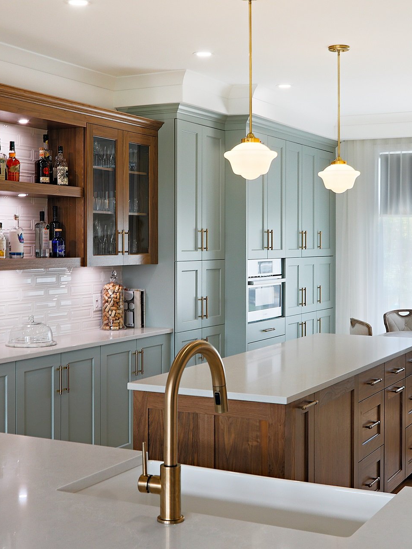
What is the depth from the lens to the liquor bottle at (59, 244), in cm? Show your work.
Edges: (57, 228), (58, 257)
True size across the line of sight ≈ 19.3 cm
Apparent size = √((58 - 57)² + (257 - 228)²) = 29 px
Focal length ≈ 720 px
Depth = focal length × true size / apparent size = 720 × 19.3 / 29 = 479.2 cm
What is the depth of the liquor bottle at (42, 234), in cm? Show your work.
Edges: (41, 210), (42, 257)
True size across the line of sight ≈ 30.1 cm
Apparent size = √((42 - 41)² + (257 - 210)²) = 47 px
Depth = focal length × true size / apparent size = 720 × 30.1 / 47 = 461.1 cm
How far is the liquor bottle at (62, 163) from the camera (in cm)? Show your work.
Edges: (62, 145), (61, 185)
True size across the line of sight ≈ 25.1 cm
Apparent size = √((62 - 61)² + (185 - 145)²) = 40 px
Depth = focal length × true size / apparent size = 720 × 25.1 / 40 = 451.8 cm
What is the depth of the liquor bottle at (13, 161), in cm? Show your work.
Edges: (13, 141), (13, 181)
True size across the line of sight ≈ 23.8 cm
Apparent size = 181 - 141 = 40 px
Depth = focal length × true size / apparent size = 720 × 23.8 / 40 = 428.4 cm
